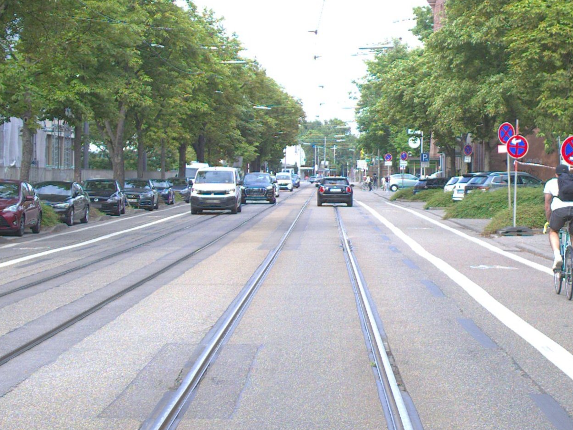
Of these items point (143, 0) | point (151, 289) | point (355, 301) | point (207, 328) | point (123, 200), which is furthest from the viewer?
point (123, 200)

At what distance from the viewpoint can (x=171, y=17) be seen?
67.4m

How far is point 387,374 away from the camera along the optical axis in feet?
39.0

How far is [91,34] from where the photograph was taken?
47396 mm

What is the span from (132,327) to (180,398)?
4817 mm

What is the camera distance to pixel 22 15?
125 ft

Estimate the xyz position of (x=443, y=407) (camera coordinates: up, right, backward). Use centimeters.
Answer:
(-125, 102, -1027)

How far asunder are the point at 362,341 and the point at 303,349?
2.65ft

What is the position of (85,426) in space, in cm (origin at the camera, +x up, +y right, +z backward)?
(-125, -120, -939)

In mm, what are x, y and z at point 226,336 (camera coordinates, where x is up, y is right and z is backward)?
(-1123, -552, -14616)

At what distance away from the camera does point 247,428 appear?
9.37 meters

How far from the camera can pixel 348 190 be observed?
245 ft

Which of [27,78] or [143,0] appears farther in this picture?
[143,0]

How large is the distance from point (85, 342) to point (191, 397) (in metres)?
3.68

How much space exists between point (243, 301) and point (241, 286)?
238cm

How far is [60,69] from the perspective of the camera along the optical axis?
48666 mm

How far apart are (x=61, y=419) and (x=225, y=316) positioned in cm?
706

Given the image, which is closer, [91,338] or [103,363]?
[103,363]

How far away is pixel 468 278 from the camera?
23442mm

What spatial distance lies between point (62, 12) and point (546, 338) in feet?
90.2

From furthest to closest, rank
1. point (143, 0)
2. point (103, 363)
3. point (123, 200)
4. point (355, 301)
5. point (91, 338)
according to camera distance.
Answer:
point (123, 200)
point (143, 0)
point (355, 301)
point (91, 338)
point (103, 363)

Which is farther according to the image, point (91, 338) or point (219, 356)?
point (91, 338)

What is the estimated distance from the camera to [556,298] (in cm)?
1991
